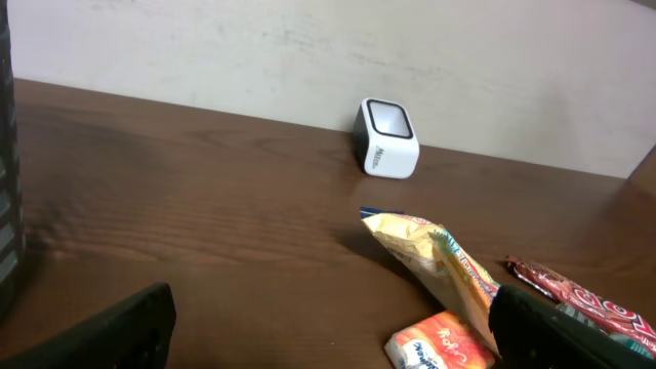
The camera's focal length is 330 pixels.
Projected onto the approach axis, the distance from the fingertips to the red snack bar near (618, 321) comes to 19cm.
In the gripper frame, the vertical correction needed to align with the red snack bar near (618, 321) is 22cm down.
The off-center distance of the red snack bar near (618, 321) from the gripper centerline is 31cm to the right.
